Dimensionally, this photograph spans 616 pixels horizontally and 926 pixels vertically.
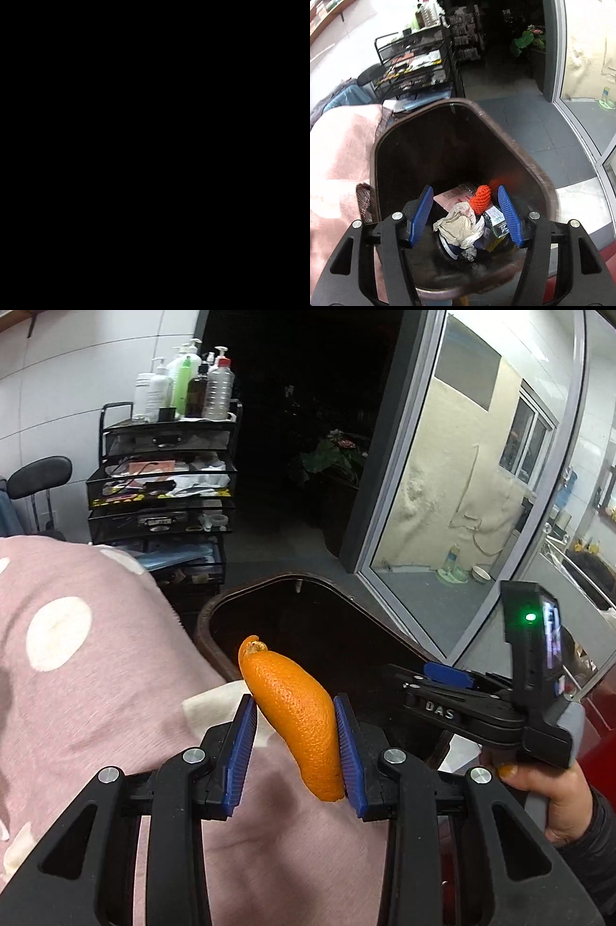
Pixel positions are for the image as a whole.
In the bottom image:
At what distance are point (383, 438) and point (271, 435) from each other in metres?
2.35

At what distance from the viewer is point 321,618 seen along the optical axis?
43.1 cm

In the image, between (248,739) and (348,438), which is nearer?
(248,739)

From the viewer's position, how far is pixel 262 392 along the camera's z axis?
8.664 ft

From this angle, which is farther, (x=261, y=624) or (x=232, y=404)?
(x=232, y=404)

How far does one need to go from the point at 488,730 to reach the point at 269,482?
3.26m

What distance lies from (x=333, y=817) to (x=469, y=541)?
7.407 feet

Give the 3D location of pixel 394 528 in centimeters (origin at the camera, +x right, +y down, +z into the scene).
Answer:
(49.8, -51.9, 156.8)

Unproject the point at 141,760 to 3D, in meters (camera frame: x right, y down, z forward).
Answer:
(-0.079, 0.068, 0.111)

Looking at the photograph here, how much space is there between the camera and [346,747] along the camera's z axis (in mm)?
89

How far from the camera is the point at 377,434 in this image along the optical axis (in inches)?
50.26

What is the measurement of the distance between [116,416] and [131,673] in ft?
3.80

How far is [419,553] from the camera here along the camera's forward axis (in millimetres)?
1792

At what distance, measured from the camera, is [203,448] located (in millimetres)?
591

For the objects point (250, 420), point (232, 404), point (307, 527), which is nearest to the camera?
point (232, 404)

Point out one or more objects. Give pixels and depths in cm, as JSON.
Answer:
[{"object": "pink bed cover", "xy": [58, 689], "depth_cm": 14.1}, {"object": "orange peel", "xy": [297, 713], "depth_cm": 10.5}]

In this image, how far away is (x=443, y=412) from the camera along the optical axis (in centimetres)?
113.4

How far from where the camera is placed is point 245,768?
8.8 centimetres
